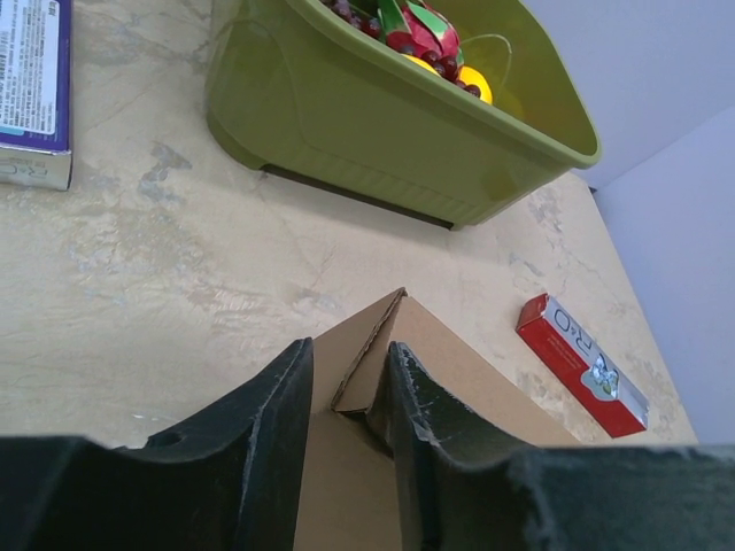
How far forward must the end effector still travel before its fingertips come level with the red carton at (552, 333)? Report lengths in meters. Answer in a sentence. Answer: Only counting the approach direction, the red carton at (552, 333) is forward of the fingertip plane by 0.204 m.
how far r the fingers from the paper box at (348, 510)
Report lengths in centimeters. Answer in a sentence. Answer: The gap from the gripper tips to the paper box at (348, 510) is around 6.2 cm.
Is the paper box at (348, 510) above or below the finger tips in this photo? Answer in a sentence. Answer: In the photo, the paper box at (348, 510) is below the finger tips.
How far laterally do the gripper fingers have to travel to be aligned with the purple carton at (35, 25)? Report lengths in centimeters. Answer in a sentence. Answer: To line the gripper up with the purple carton at (35, 25), it needs to move 21.5 cm to the left.
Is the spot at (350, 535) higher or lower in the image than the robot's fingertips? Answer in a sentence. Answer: In the image, the spot at (350, 535) appears lower than the robot's fingertips.
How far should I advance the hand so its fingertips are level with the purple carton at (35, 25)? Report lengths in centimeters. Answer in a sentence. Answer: The axial distance from the jaws to the purple carton at (35, 25) is 24.2 cm.
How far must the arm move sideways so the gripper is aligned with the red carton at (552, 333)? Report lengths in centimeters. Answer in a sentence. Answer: To be in line with the red carton at (552, 333), the fingertips should slide 20.8 cm to the right.
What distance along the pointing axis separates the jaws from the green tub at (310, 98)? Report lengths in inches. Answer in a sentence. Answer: Projected onto the approach axis, the distance from the fingertips to the green tub at (310, 98) comes to 9.1 in.
